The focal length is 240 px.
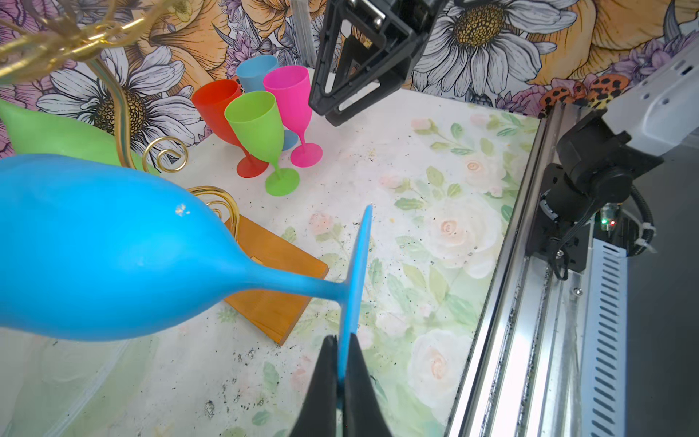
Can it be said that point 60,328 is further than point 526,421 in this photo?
No

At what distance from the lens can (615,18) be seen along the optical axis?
0.444 m

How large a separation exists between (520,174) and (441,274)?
0.258 metres

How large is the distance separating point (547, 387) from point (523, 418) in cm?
4.6

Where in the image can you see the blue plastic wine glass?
[113,250]

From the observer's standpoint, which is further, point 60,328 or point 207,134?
point 207,134

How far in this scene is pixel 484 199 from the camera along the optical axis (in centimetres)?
43.8

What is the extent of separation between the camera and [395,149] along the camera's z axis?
539 mm

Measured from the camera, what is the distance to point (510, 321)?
0.328 m

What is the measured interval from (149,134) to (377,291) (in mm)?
597

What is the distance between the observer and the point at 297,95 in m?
0.426

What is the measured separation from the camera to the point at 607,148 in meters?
0.289

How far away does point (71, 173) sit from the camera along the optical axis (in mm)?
101

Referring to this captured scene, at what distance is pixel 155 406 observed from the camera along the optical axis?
0.316 m

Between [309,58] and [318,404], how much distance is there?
0.968 metres

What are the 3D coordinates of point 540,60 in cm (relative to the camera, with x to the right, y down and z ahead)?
(43.8, -30.6, 53.9)

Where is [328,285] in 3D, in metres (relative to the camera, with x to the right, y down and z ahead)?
(-0.005, 0.030, 0.106)

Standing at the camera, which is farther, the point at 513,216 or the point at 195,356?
the point at 513,216
